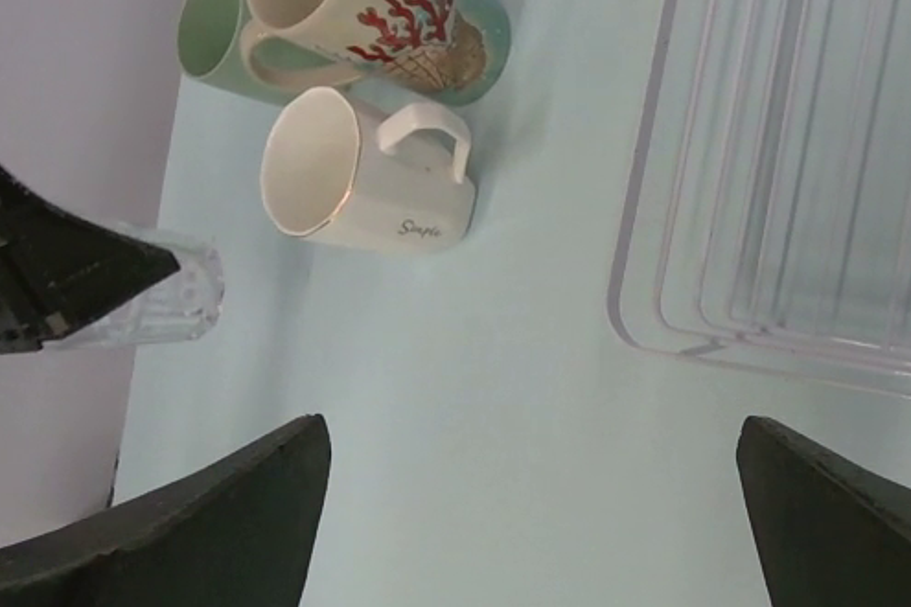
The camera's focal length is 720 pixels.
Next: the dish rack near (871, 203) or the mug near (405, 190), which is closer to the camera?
The dish rack.
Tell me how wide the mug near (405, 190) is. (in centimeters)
7.6 cm.
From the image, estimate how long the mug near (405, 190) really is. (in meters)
0.124 m.
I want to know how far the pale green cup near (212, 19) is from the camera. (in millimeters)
507 mm.
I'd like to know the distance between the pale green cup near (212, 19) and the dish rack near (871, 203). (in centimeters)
45.6 cm.
